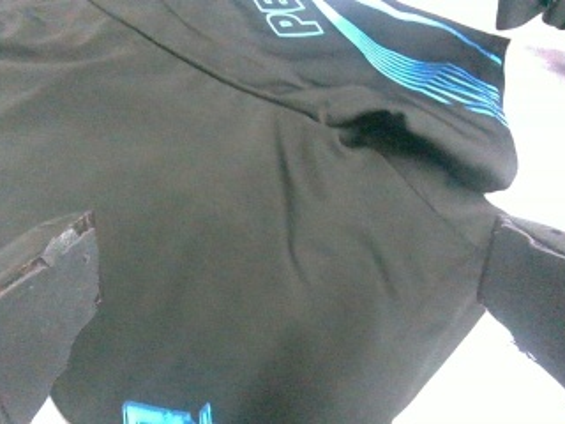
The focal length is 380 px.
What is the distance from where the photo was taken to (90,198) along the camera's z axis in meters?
0.16

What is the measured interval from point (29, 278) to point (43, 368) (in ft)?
0.06

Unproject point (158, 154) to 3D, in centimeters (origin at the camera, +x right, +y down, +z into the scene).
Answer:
(-6.1, -2.8, 18.4)

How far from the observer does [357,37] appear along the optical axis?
295 mm

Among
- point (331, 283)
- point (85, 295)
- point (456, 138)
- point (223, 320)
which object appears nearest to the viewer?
point (85, 295)

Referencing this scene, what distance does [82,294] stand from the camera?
0.08 m

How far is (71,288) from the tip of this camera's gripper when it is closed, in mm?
60

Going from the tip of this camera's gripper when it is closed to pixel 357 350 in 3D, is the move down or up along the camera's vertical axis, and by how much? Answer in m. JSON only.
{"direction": "down", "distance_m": 0.048}

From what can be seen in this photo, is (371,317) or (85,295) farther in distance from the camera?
(371,317)

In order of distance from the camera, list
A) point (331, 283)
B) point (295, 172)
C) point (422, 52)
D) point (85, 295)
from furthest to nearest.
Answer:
point (422, 52) → point (295, 172) → point (331, 283) → point (85, 295)

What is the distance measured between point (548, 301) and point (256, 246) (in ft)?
0.37

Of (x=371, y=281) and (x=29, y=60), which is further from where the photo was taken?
(x=29, y=60)

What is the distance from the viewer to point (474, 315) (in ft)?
0.58

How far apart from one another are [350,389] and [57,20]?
0.848ft

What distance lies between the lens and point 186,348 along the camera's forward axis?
13.7 cm

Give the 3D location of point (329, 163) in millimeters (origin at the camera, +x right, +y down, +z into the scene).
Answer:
(24, -26, 206)

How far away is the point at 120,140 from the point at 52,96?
0.05m

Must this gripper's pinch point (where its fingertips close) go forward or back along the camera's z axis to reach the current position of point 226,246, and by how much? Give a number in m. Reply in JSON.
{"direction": "forward", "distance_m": 0.052}

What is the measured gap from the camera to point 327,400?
0.14 m

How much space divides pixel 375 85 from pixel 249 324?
0.617 feet

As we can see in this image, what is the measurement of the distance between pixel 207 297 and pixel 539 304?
0.11 metres

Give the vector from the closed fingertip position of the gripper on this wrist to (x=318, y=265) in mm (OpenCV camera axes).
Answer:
(14, 17, 59)

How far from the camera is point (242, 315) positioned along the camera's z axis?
15.0cm

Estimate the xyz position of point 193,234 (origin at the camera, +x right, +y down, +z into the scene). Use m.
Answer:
(-0.039, 0.010, 0.165)

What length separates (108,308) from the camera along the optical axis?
0.453 ft

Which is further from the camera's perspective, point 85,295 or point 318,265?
point 318,265

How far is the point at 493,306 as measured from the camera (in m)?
0.09
